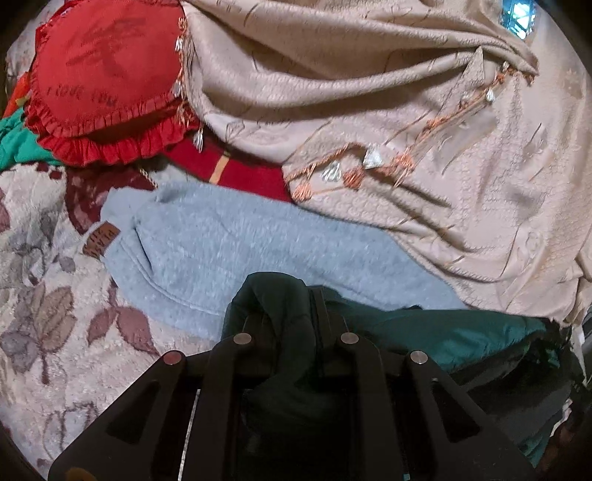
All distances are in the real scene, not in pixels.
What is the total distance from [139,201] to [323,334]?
239 mm

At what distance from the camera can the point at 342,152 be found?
255mm

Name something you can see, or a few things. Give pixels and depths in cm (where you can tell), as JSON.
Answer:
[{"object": "beige patterned curtain", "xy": [370, 92], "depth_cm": 23.3}, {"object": "floral carpet", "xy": [40, 296]}, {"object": "light blue fleece garment", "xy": [236, 251], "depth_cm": 21.8}, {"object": "red ruffled heart cushion", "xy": [103, 77]}]

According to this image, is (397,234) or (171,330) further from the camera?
(397,234)

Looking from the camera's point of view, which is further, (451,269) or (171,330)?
(451,269)

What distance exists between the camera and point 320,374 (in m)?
0.066

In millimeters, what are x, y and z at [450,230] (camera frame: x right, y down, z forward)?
(211, -17, 253)

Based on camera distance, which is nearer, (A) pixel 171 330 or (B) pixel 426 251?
(A) pixel 171 330

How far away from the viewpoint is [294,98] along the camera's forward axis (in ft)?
0.789

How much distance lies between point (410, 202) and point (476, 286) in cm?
19.5

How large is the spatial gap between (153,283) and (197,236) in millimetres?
62

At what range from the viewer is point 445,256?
10.27 inches

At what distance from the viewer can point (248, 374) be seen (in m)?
0.066

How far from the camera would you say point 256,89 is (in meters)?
0.240

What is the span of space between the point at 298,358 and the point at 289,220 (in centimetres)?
19.3

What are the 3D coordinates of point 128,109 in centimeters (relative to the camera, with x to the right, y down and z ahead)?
(-22.2, -18.0, 20.7)

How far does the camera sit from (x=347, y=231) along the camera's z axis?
0.870 ft

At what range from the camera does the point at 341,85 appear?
0.224 m
